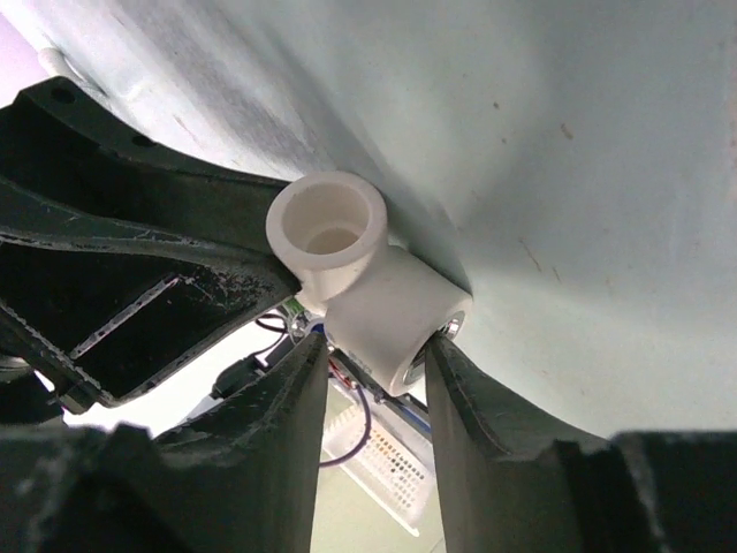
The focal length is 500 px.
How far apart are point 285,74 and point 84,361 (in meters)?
0.107

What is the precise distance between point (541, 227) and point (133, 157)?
143mm

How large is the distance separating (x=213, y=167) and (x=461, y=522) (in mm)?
139

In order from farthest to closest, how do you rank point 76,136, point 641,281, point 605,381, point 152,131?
point 152,131 > point 76,136 > point 605,381 > point 641,281

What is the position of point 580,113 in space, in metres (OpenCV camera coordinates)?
(0.030, -0.023, 0.069)

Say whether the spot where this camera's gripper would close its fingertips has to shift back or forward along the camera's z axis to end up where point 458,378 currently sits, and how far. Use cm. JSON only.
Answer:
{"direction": "back", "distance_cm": 4.9}

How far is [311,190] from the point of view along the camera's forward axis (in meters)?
0.142

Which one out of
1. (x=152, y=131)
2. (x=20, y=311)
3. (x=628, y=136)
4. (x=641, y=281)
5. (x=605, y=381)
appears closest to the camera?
(x=628, y=136)

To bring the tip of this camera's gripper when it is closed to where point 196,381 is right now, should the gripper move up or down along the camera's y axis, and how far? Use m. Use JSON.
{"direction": "down", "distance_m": 0.171}

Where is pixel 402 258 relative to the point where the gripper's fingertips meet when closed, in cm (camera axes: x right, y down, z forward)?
(0.8, -2.3, 0.0)

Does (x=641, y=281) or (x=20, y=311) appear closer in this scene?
(x=641, y=281)

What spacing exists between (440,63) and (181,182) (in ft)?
0.389

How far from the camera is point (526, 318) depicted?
133 millimetres

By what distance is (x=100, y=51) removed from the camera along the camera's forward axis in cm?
30.4

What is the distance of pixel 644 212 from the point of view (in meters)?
0.073

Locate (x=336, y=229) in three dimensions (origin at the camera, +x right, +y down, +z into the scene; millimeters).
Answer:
(-10, -14, 153)

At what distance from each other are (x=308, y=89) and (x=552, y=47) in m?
0.078

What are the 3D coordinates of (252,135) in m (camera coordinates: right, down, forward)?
(-0.046, -0.056, 0.196)

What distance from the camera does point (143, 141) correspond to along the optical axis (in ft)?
0.597

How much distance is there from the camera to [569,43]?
62 mm

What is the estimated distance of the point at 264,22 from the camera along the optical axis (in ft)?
0.391

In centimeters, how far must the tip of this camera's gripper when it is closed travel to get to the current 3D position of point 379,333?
1.3

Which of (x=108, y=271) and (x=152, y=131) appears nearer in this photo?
(x=108, y=271)

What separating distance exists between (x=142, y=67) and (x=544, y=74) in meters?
0.243

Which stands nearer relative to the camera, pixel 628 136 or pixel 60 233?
pixel 628 136

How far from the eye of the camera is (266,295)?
14.2cm

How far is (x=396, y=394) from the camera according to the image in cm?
14.5
